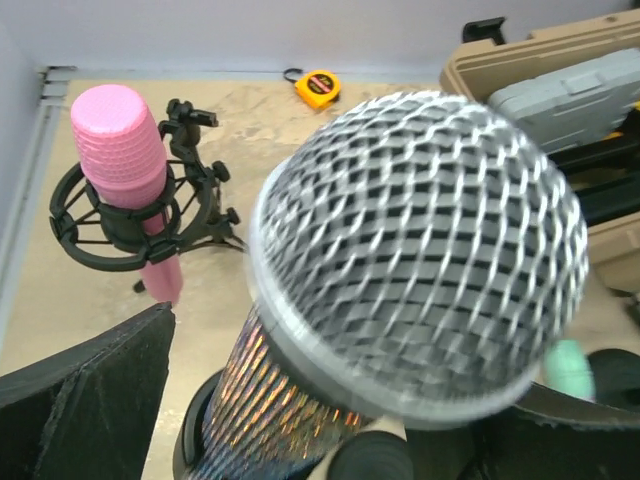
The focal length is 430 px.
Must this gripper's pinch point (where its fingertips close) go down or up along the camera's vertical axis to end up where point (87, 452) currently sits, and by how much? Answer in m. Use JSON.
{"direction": "down", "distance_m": 0.018}

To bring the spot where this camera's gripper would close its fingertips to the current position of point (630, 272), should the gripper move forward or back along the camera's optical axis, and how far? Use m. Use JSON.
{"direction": "forward", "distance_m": 0.167}

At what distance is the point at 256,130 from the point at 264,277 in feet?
1.886

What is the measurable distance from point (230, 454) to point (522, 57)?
51.3 centimetres

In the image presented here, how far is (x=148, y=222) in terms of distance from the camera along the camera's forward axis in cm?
25.5

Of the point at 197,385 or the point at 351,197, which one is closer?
the point at 351,197

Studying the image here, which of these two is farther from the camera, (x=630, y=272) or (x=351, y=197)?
(x=630, y=272)

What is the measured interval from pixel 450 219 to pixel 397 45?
2.165 feet

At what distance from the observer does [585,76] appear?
1.612 ft

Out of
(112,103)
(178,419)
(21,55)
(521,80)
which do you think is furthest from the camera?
(21,55)

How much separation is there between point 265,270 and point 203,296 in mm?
465

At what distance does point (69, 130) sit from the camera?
1.951 feet

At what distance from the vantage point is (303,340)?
0.214 feet

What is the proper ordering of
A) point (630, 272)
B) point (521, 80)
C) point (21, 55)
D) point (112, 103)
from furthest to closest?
1. point (21, 55)
2. point (521, 80)
3. point (630, 272)
4. point (112, 103)

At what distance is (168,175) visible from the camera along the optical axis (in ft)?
0.856

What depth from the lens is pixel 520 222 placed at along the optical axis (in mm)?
59

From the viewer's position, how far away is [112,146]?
207mm

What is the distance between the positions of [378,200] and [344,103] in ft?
2.034

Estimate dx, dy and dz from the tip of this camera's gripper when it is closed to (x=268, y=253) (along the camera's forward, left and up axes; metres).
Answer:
(-0.079, -0.005, 0.023)

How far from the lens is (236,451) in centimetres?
11.3

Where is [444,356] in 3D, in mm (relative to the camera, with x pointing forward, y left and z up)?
(61, -17, -16)

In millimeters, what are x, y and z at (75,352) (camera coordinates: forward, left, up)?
(96, 56, -26)

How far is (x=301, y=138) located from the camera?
2.016ft

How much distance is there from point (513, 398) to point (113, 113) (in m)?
0.210

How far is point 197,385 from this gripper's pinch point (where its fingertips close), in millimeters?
369

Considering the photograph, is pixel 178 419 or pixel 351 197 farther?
pixel 178 419

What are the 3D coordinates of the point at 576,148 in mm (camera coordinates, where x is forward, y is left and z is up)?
(534, -314, 112)
